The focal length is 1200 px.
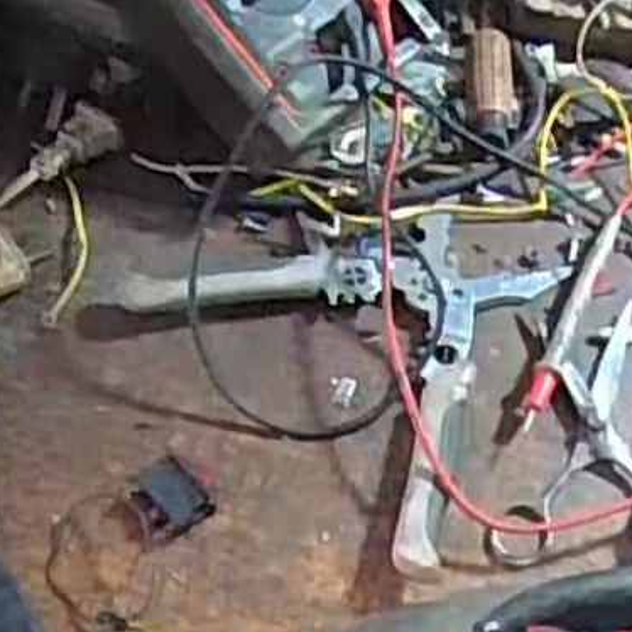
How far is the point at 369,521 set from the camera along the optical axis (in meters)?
0.48

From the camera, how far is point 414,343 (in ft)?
1.70

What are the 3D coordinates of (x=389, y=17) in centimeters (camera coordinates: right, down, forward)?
(3.4, -13.8, 55.7)

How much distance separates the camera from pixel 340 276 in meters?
0.53

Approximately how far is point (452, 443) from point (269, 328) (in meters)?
0.10

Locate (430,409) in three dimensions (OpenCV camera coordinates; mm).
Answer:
(47, 38, 489)

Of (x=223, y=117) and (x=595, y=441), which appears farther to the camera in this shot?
(x=223, y=117)

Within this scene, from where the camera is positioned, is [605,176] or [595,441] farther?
[605,176]

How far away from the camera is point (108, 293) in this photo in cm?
53.0

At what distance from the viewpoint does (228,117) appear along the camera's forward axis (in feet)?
1.81

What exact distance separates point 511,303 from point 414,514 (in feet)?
0.40

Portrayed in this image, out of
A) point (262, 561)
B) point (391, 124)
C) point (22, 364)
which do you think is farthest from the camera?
point (391, 124)

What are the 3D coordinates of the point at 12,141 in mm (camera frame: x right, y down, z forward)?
(-150, -86, 593)

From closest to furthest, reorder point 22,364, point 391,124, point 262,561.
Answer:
point 262,561, point 22,364, point 391,124

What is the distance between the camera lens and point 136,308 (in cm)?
52.1

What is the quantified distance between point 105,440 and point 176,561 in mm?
63

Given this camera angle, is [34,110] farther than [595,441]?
Yes

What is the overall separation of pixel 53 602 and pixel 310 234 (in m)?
0.20

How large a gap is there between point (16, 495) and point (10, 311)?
0.09 metres

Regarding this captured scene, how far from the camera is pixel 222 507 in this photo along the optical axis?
0.48 metres

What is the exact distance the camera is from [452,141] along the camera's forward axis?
0.57 metres

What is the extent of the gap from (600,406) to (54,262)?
24.9 centimetres

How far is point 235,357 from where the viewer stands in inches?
20.36
